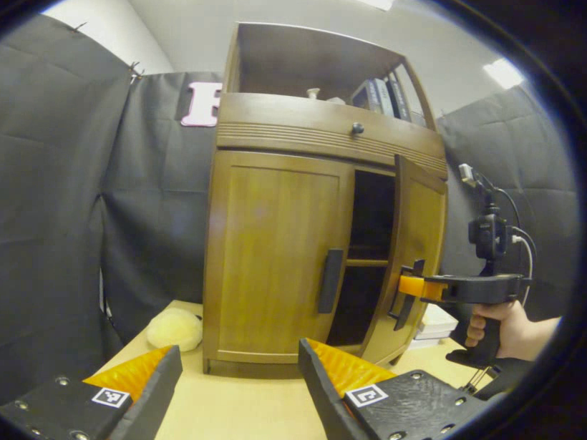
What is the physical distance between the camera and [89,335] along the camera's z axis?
556 mm

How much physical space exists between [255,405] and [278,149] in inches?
26.43

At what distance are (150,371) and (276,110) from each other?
554mm

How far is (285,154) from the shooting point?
0.459m

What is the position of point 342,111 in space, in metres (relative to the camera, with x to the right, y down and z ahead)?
(0.138, -0.301, 0.506)

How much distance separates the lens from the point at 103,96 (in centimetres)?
64.7

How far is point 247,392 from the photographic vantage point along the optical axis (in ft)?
1.340

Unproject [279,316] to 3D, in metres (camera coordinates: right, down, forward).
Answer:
(-0.022, 0.248, 0.480)

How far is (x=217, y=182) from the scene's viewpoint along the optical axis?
17.40 inches

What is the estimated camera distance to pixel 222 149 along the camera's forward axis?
463mm

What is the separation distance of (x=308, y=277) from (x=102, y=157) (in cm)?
100.6

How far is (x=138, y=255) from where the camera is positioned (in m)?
0.846

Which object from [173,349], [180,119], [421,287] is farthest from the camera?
[180,119]

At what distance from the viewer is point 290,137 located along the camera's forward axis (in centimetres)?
48.3

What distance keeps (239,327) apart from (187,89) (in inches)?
47.94

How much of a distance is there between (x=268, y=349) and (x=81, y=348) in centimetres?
83.2

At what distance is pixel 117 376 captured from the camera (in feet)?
0.203

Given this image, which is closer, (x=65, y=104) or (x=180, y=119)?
(x=65, y=104)

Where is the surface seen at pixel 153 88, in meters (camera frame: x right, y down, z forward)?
(-0.678, -0.832, 0.864)

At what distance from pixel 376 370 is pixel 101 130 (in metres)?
1.209

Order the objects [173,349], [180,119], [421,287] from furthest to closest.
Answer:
[180,119] → [421,287] → [173,349]

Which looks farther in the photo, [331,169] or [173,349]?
[331,169]

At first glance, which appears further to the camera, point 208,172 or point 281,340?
point 208,172
